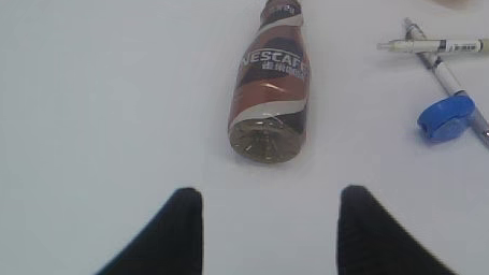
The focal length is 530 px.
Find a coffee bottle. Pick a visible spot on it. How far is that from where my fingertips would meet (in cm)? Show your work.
Where the fingertips would meet: at (270, 224), depth ≈ 12.0 cm
Coffee bottle: at (270, 77), depth ≈ 38.6 cm
Forward = object depth − fingertip depth = 38.6 − 12.0 = 26.6 cm
Right of the fingertips ≈ 0.5 cm
Down from the fingertips ≈ -3.7 cm
Straight-line distance = √(forward² + right² + down²) = √(26.6² + 0.5² + (-3.7)²) = 26.9 cm
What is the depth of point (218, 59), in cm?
47.1
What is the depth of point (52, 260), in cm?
35.7
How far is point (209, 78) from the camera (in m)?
0.46
